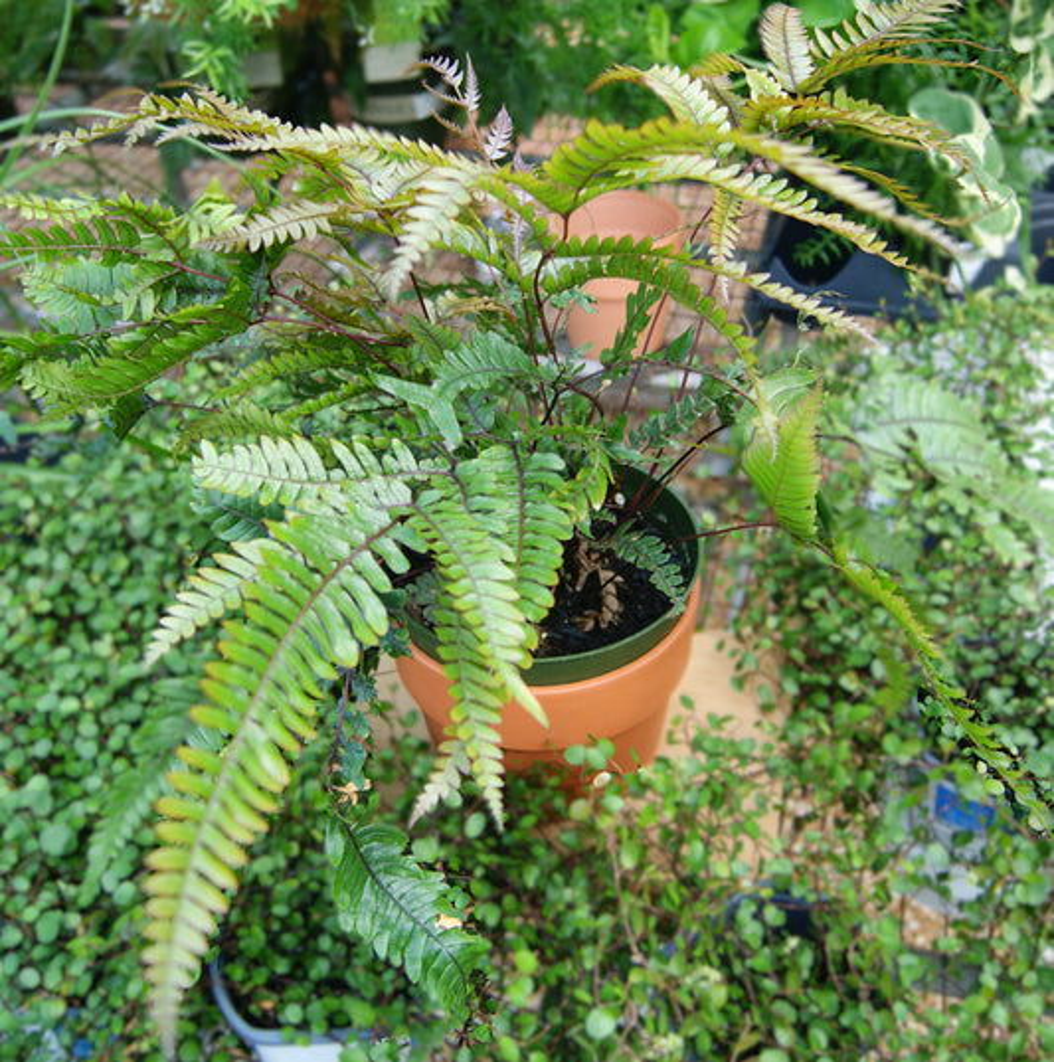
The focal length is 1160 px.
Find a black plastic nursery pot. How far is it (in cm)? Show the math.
Position in the image: (835, 277)
Endpoints: (762, 258), (936, 311)
Apparent size = sqrt((936 - 762)**2 + (311 - 258)**2) = 182 px
Actual size ~ 16.0 cm
Depth = focal length * actual size / apparent size = 1160 * 16.0 / 182 = 102.0 cm
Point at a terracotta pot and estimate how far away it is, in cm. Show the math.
Position in the image: (586, 683)
Endpoints: (436, 742), (693, 627)
Apparent size = sqrt((693 - 436)**2 + (742 - 627)**2) = 282 px
Actual size ~ 15.2 cm
Depth = focal length * actual size / apparent size = 1160 * 15.2 / 282 = 62.5 cm
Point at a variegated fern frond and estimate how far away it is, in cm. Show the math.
Position in the image: (263, 689)
Endpoints: (163, 1039), (347, 451)
Apparent size = sqrt((347 - 163)**2 + (1039 - 451)**2) = 616 px
Actual size ~ 23.8 cm
Depth = focal length * actual size / apparent size = 1160 * 23.8 / 616 = 44.8 cm
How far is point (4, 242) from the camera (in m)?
0.528
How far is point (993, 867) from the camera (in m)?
0.670
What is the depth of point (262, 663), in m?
0.444
